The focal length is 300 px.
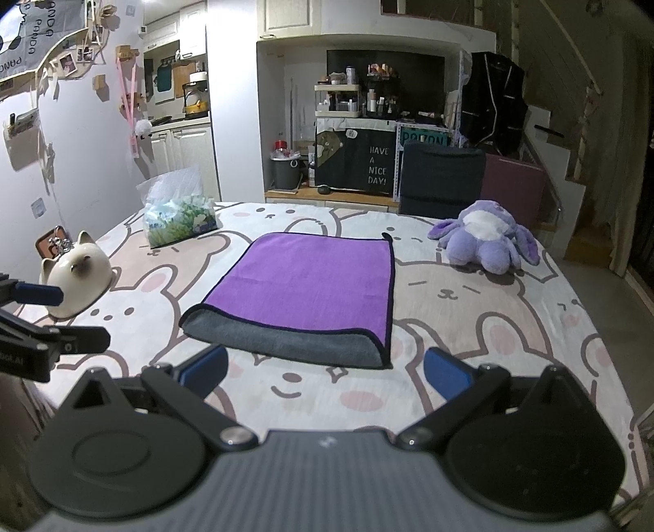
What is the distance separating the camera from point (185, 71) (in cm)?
221.5

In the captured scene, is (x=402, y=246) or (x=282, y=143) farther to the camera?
(x=282, y=143)

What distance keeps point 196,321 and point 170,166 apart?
8.521 feet

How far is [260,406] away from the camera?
0.319 meters

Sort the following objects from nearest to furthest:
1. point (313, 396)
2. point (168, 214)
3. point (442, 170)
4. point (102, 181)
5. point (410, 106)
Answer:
point (313, 396), point (168, 214), point (102, 181), point (442, 170), point (410, 106)

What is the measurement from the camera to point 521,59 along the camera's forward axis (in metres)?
1.334

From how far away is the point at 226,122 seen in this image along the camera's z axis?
2.077m

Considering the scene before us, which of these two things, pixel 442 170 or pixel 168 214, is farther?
pixel 442 170

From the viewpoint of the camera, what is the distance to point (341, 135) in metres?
2.074

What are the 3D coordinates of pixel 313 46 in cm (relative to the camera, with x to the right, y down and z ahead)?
(-10.2, -186.7, 193.6)

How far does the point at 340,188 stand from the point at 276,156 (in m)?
0.568

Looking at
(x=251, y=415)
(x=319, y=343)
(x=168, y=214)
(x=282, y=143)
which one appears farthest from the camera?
(x=282, y=143)

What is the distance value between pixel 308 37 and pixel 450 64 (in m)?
1.085

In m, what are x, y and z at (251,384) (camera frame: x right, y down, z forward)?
(-0.090, 0.128, 0.344)

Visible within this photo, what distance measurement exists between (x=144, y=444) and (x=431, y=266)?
0.565 m

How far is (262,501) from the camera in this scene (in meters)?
0.038

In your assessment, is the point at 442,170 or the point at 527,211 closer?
the point at 442,170

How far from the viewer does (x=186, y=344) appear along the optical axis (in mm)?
394

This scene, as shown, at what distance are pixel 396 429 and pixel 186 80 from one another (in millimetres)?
3214

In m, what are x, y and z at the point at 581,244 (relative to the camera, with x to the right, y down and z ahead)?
(2.174, -0.289, 1.907)

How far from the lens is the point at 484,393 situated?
0.070m

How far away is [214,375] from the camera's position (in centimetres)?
11.7

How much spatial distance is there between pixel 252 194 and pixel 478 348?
231.7cm
